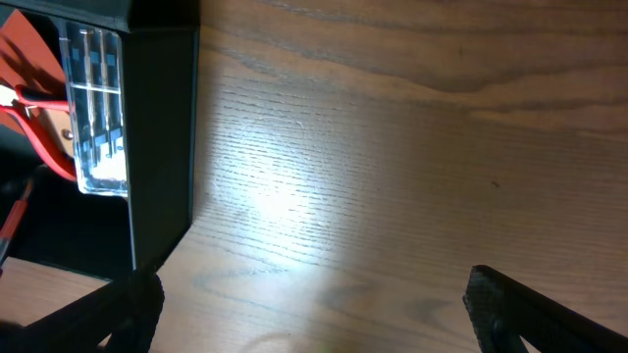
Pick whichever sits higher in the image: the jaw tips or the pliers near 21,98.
the pliers near 21,98
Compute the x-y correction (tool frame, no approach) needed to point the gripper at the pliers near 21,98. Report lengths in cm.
20.9 to the left, 2.7 up
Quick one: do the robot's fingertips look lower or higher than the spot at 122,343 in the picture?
higher
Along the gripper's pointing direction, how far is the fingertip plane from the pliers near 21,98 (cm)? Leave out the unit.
15.6
